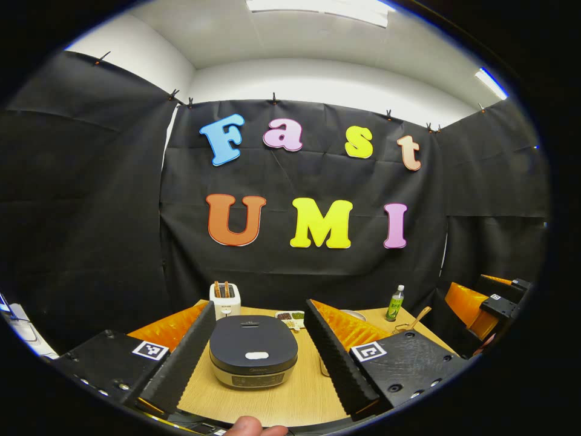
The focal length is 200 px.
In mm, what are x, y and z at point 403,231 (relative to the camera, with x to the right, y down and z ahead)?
(655, 84, 977)

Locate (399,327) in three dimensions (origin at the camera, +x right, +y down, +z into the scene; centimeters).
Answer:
(50.6, 54.2, 62.7)

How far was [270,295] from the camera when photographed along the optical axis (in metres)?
0.941

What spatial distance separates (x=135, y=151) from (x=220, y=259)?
2.536 ft

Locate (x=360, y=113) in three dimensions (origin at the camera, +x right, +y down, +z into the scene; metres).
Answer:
(0.481, -0.769, 1.037)

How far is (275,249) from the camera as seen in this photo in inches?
38.15

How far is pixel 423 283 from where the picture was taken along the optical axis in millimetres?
878

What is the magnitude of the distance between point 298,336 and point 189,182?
0.989 meters

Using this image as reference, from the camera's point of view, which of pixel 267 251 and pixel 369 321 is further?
pixel 267 251

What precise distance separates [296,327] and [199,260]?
24.24 inches

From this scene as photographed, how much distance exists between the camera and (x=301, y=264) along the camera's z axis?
976 mm

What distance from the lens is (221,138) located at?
96.2cm

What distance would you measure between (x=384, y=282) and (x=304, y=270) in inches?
18.92

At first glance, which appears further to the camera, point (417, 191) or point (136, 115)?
point (417, 191)

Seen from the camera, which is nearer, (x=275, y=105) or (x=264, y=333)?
(x=264, y=333)

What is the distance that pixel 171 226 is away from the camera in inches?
34.78

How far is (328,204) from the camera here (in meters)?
1.008

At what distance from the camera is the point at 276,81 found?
1.127 meters

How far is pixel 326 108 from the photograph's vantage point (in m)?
1.034

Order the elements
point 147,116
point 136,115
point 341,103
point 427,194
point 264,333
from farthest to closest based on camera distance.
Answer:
point 341,103 → point 427,194 → point 147,116 → point 136,115 → point 264,333

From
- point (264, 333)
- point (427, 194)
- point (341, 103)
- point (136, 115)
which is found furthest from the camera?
point (341, 103)

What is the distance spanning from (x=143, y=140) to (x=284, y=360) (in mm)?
1123

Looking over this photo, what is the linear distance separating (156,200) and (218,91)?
1.039 m
